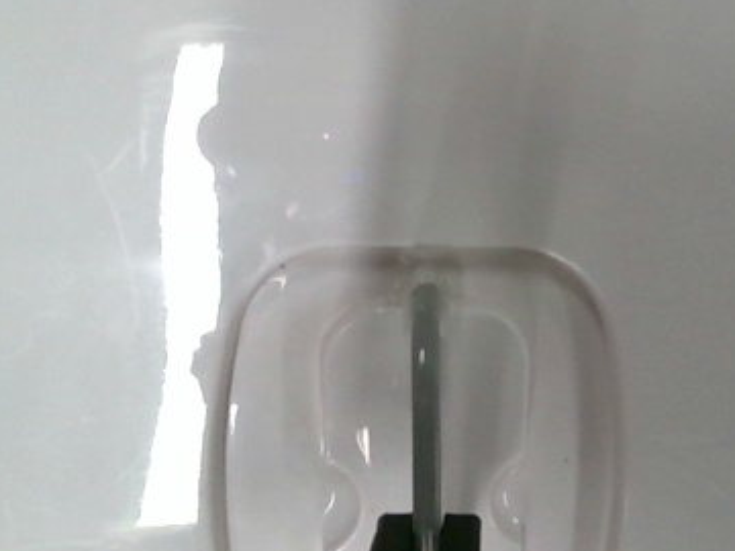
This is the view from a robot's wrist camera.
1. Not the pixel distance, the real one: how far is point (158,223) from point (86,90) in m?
0.033 m
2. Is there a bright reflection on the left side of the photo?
Yes, there is
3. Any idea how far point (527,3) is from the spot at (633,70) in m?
0.030 m
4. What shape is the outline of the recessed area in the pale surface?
A square with rounded corners
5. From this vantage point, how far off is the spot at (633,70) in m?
0.183 m
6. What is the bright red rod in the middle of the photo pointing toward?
The rod isn't red; it is grey, and it points toward the top of the photo.
